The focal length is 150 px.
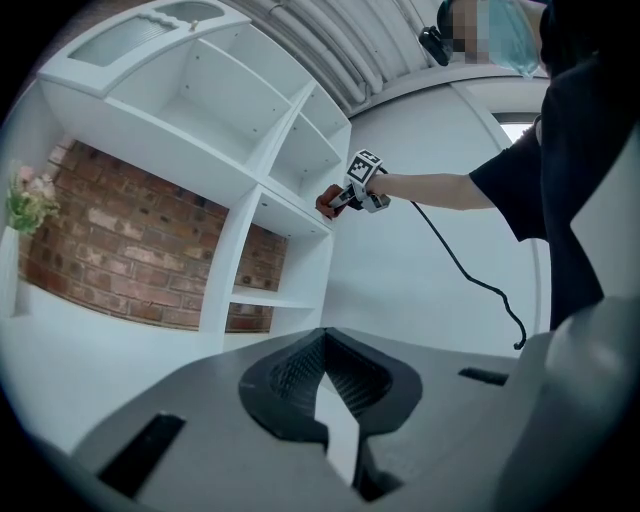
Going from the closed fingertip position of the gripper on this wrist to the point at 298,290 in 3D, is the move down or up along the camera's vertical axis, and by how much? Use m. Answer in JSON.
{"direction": "down", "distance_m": 0.078}

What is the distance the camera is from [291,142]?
1.713 ft

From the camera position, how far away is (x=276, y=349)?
0.07m

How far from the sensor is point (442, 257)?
540 mm

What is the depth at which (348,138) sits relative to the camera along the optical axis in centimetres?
64.6

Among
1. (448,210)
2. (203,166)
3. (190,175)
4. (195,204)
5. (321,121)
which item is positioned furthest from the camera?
(321,121)

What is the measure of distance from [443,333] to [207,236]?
966mm

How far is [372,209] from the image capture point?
416 mm

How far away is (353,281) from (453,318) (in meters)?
0.49

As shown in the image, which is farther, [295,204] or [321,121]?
[321,121]

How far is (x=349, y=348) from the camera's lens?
0.258 feet

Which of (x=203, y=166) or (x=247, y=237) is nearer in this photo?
(x=203, y=166)

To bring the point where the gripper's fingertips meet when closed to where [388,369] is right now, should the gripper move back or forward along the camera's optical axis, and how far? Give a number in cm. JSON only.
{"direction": "back", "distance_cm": 5.5}

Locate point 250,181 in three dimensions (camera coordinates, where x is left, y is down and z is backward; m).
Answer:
(0.167, -0.169, -0.311)

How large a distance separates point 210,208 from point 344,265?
2.289 ft

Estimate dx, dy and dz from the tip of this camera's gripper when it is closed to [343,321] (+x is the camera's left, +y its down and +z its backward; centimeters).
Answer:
(-10.2, 30.0, -64.0)

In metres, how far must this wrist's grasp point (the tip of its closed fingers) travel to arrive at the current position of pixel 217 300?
0.29

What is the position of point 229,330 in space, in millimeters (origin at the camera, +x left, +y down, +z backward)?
(375, 308, -515)

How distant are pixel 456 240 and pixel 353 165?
541 mm

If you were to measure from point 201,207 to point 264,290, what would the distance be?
1.350 feet

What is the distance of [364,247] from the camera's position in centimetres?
79.8

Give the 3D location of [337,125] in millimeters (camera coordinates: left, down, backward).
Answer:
(-81, -703, -675)

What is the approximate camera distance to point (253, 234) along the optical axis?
2.022ft

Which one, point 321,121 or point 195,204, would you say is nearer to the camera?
point 195,204

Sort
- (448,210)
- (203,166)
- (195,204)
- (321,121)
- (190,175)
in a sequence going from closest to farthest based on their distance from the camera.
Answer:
(203,166)
(190,175)
(195,204)
(448,210)
(321,121)

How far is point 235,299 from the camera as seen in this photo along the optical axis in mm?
280

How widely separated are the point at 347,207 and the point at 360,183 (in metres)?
0.61
